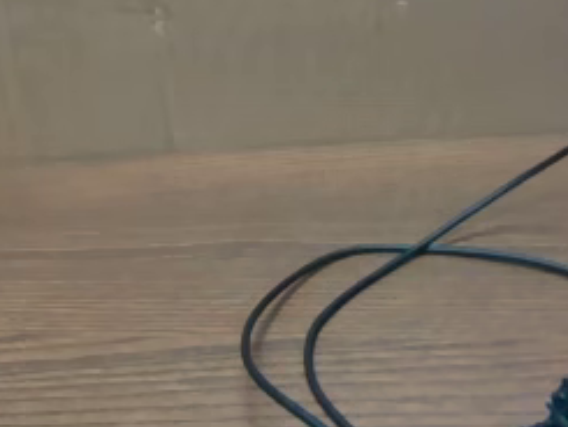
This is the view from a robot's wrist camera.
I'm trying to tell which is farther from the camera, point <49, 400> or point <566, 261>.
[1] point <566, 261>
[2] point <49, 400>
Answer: 1
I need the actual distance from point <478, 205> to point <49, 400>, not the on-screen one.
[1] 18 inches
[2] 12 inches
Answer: 2
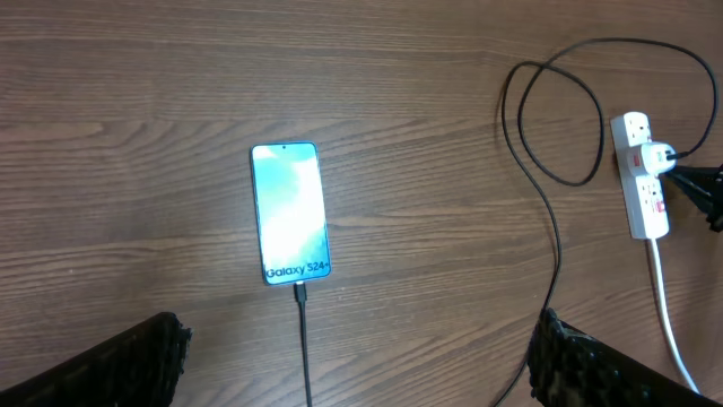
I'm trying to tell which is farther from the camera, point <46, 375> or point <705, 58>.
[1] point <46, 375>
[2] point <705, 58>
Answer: 2
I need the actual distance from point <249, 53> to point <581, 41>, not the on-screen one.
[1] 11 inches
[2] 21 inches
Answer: 2
